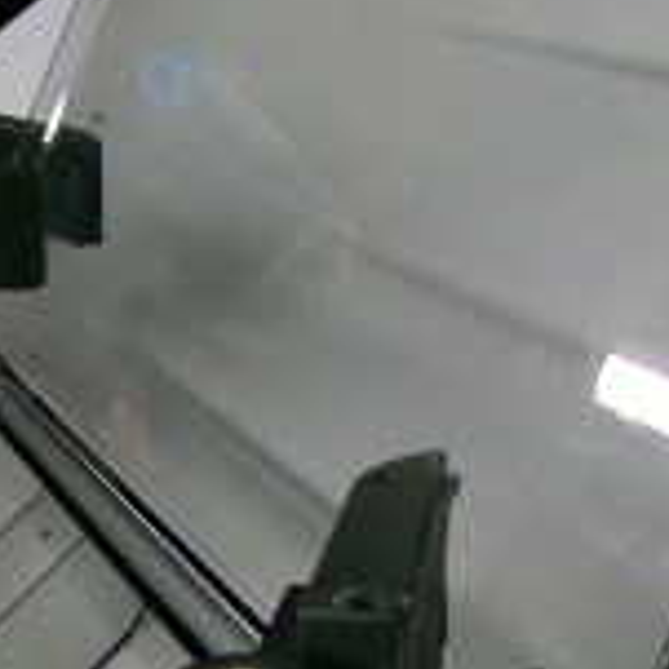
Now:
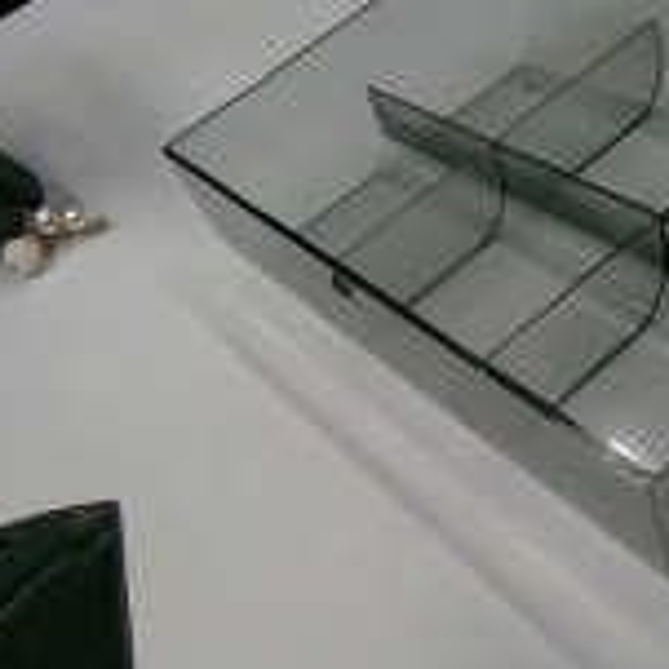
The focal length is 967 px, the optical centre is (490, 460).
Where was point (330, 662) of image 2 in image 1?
out of view
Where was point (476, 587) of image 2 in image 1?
out of view
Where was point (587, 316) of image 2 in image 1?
out of view
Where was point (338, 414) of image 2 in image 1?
out of view
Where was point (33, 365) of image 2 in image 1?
out of view
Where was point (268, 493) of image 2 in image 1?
out of view
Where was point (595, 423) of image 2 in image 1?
out of view
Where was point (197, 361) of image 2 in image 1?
out of view
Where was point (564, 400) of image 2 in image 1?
out of view
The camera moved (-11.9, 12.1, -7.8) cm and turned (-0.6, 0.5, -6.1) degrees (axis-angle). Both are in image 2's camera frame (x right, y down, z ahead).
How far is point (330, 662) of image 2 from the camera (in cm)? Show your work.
Same point in image 1: out of view, so can't triangulate
Depth by eye ≈ 19.7 cm
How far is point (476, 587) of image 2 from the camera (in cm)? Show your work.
Same point in image 1: out of view, so can't triangulate
Depth by eye ≈ 19.7 cm
